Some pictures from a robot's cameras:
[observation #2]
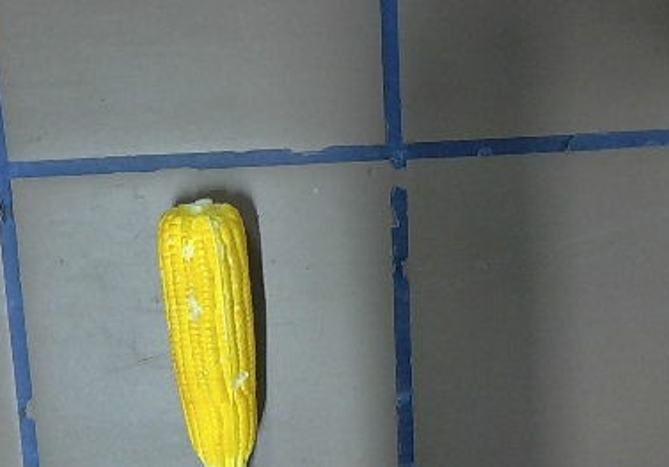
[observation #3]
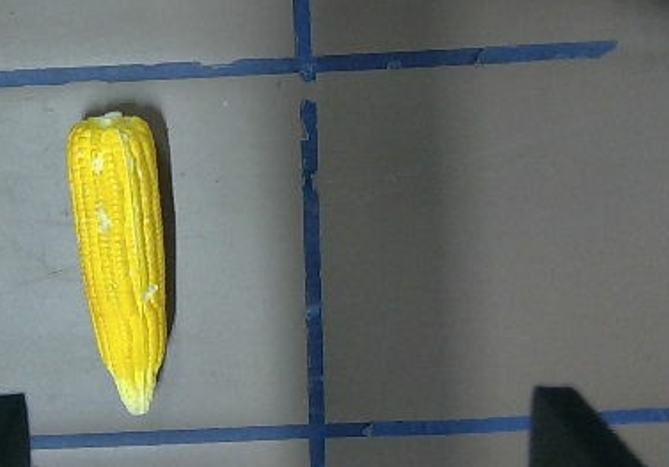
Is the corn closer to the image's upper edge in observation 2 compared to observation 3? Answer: No
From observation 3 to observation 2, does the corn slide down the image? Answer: Yes
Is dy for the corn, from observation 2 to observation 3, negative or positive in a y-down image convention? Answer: Negative
